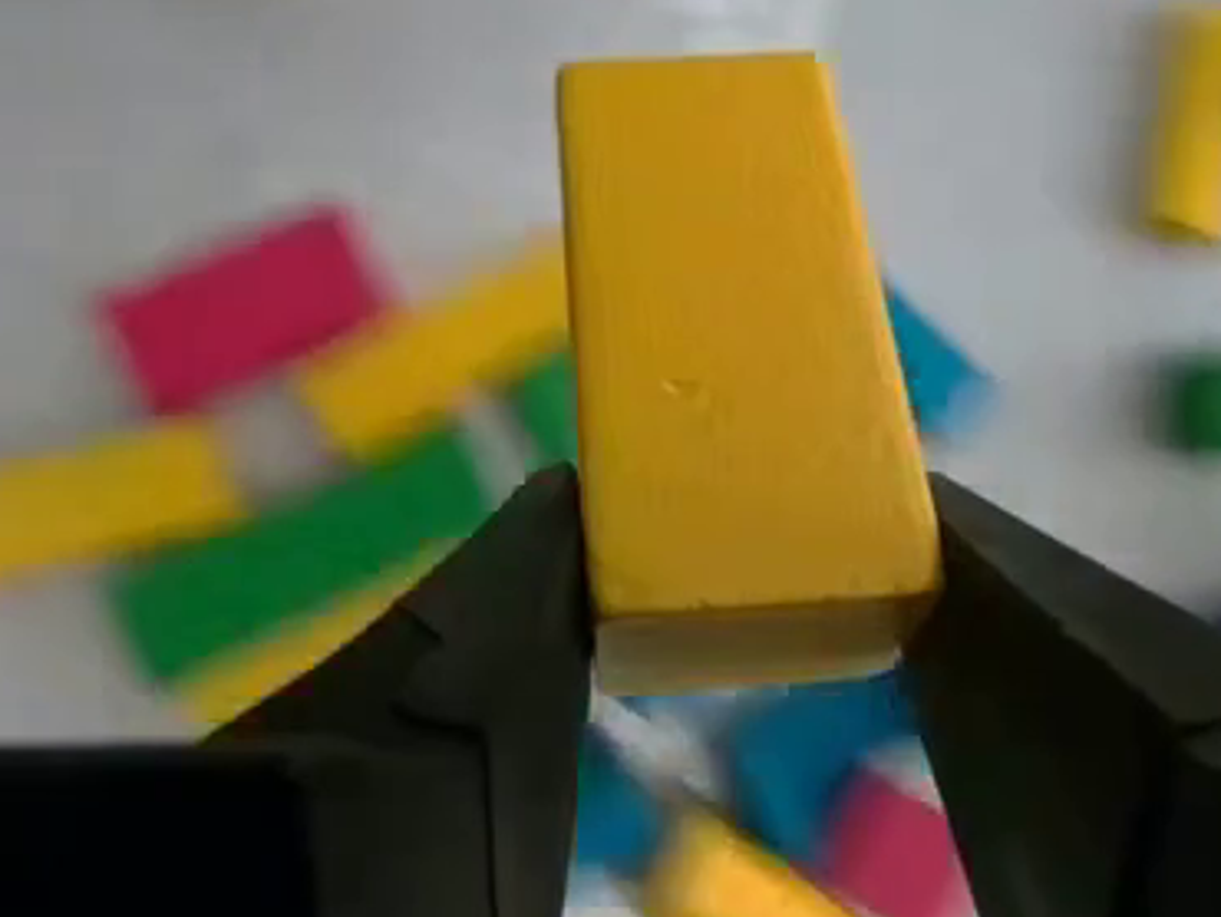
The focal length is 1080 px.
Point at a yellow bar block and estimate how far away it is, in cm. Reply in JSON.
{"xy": [730, 341], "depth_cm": 9.7}
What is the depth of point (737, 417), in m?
0.093
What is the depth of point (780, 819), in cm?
26.1
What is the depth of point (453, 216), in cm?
29.2
